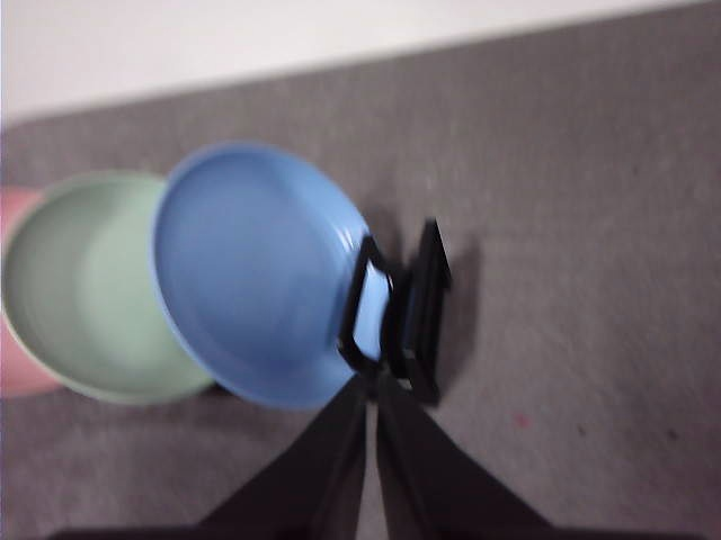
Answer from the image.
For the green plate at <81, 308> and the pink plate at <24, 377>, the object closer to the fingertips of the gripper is the green plate.
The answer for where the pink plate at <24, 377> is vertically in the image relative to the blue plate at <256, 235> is down.
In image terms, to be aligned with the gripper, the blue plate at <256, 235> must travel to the right.
